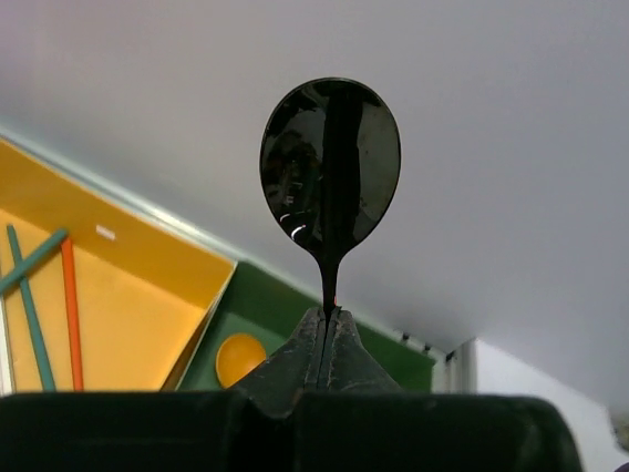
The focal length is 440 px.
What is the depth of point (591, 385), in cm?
54.3
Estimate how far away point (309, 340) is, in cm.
11.1
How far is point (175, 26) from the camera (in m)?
0.327
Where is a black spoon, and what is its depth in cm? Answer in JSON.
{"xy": [330, 146], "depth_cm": 11.6}
